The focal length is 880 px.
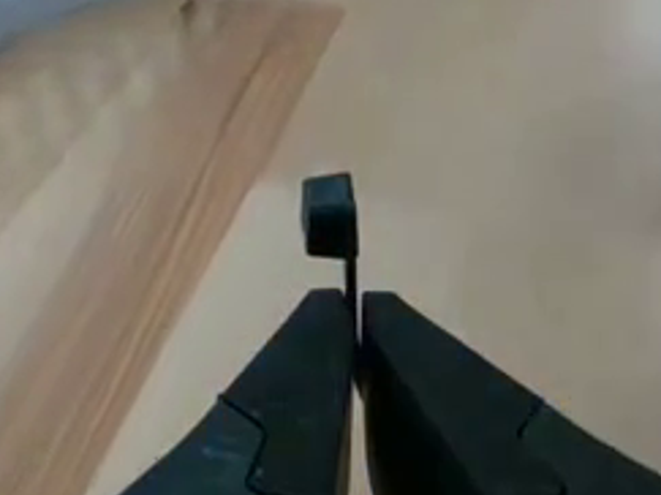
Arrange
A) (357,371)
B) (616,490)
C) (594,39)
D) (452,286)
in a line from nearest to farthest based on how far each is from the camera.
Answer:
(616,490), (357,371), (452,286), (594,39)

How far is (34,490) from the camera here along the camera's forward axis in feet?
0.491

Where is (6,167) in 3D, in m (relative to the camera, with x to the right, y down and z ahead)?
(-0.077, -0.019, 0.203)

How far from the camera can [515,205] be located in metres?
0.183

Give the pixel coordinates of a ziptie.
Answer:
(330, 216)

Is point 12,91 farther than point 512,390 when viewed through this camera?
Yes

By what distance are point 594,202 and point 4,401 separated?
12.2 cm

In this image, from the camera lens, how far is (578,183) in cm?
18.6

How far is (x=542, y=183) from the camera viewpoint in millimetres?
187

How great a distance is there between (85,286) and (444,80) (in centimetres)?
9.8

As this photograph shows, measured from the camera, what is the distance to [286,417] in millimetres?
72

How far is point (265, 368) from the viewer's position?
0.269 ft

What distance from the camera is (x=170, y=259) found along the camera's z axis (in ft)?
0.590

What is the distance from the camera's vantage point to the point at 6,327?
172 millimetres

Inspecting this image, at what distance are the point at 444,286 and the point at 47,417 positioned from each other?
0.077m

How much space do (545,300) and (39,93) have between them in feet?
0.448

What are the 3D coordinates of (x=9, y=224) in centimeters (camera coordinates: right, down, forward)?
(-7.1, -0.5, 19.0)

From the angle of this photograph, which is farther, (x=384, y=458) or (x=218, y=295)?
(x=218, y=295)
